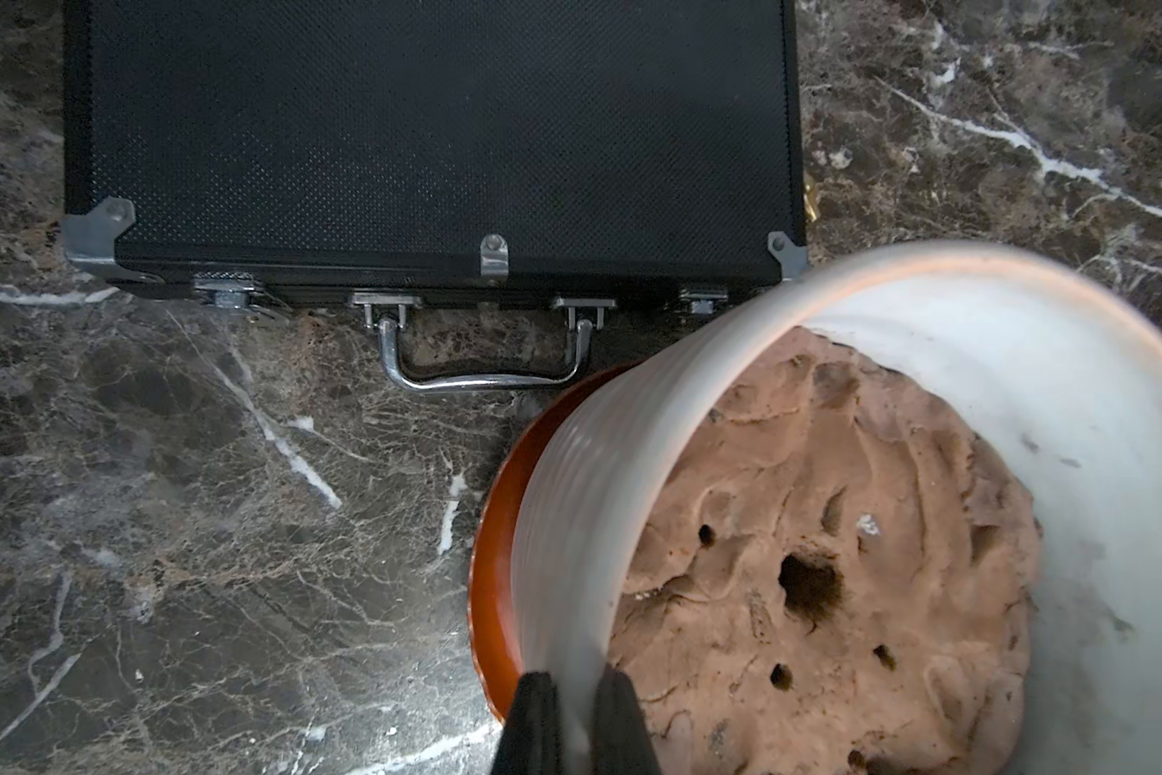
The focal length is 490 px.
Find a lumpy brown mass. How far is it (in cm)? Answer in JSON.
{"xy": [831, 599], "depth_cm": 13.4}
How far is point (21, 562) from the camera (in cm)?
21.0
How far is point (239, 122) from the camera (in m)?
0.180
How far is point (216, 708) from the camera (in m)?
0.223
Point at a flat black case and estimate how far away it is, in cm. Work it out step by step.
Pixel: (420, 126)
Endpoints: (64, 187), (805, 187)
Apparent size = 805 - 64 = 741 px
Real size: about 29.4 cm
Distance from the camera = focal length * real size / apparent size = 490 * 29.4 / 741 = 19.4 cm
